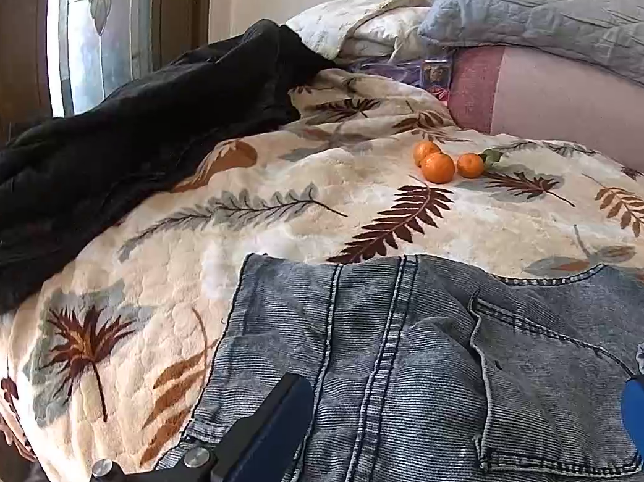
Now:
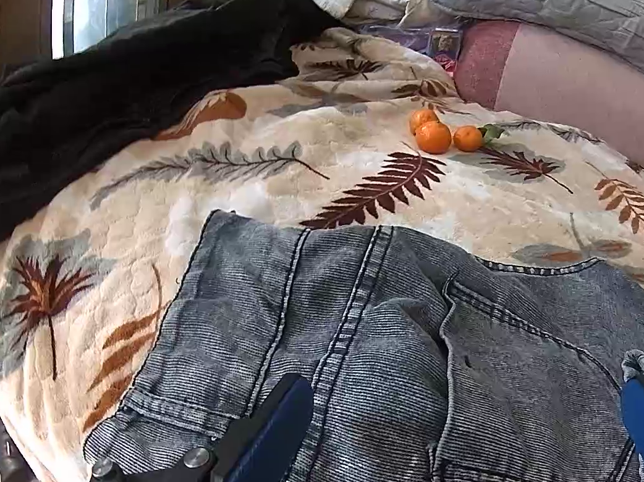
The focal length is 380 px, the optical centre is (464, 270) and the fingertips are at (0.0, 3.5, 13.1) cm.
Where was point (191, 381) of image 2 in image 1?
[251, 408]
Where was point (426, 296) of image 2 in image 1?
[455, 313]
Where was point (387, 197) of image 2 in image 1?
[403, 229]
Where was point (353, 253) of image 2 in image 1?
[385, 282]
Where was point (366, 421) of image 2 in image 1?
[418, 422]
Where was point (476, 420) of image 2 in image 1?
[513, 412]
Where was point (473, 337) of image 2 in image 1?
[500, 345]
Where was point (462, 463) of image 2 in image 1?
[504, 450]
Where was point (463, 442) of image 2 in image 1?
[503, 431]
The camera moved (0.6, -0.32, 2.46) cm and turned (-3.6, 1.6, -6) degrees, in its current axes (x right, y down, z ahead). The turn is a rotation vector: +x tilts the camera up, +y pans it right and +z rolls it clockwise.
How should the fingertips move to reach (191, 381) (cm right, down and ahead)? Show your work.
Same point in image 1: (251, 408)
Lens distortion: too large to triangulate
Estimated depth ≈ 12.6 cm
Right of the camera ≈ -11.6 cm
Down from the camera ≈ 4.7 cm
From the fingertips = (right, down, depth) - fingertips = (-11.6, 4.7, 12.6) - (0.0, 3.5, 13.1) = (-11.6, 1.2, -0.5) cm
Between the fingers? no
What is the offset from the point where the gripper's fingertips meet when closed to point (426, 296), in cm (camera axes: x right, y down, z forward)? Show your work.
Same point in image 1: (455, 313)
Lens distortion: small
Without the rotation = (455, 313) rotated by (3.6, -1.6, 6) degrees = (441, 287)
Parallax in x = 441 - 426 = 15 px
Pixels from centre = 441 - 464 = -23 px
Depth = (focal length · move right - pixels from centre · move ahead) / parallax = (380 · 0.6 - (-23) · 2.46) / 15 = (228 - (-56.58)) / 15 = 284.58 / 15 = 19.0 cm
Right of the camera = (x - centre x) · depth / focal length = (426 - 464) · 19.0 / 380 = -1.9 cm
Down from the camera = (y - centre y) · depth / focal length = (296 - 270) · 19.0 / 380 = 1.3 cm
From the fingertips = (right, down, depth) - fingertips = (-1.9, 1.3, 19.0) - (0.0, 3.5, 13.1) = (-1.9, -2.2, 5.9) cm
Between the fingers? no
